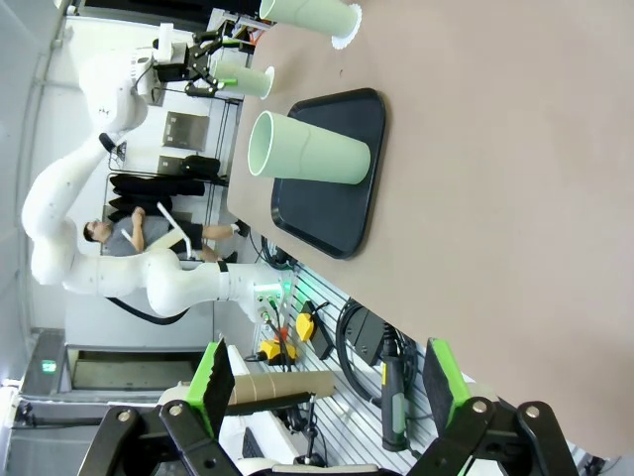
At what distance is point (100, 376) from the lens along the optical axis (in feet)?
14.219

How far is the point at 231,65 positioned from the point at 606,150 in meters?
0.850

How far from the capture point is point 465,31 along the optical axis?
35.3 centimetres

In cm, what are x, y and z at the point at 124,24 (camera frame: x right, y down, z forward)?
(-222.1, -257.1, 312.1)

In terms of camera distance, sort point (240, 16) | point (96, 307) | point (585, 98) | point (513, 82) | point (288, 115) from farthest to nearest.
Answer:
point (96, 307) → point (240, 16) → point (288, 115) → point (513, 82) → point (585, 98)

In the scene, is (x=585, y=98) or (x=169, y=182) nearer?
(x=585, y=98)

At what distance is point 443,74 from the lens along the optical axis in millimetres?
388

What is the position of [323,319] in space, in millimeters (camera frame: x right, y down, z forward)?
(13, 171, 860)

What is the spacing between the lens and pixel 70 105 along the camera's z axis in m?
3.136

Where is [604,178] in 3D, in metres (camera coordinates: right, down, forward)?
(0.239, -0.058, 0.228)

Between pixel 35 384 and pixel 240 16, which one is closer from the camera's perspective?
pixel 240 16

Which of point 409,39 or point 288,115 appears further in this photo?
point 288,115

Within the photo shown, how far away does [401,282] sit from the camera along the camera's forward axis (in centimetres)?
44.3

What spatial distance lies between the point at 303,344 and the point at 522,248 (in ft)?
2.379

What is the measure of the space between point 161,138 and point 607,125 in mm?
4341

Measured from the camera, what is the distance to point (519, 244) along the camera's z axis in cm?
30.5

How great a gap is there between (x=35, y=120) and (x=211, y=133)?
7.189 feet

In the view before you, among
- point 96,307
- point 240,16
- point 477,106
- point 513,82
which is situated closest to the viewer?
point 513,82

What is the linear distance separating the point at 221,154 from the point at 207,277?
3.631 meters

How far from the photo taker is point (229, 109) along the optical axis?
13.459ft

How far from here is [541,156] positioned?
28.3 cm

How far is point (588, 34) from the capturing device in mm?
220

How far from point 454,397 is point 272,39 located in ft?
3.426
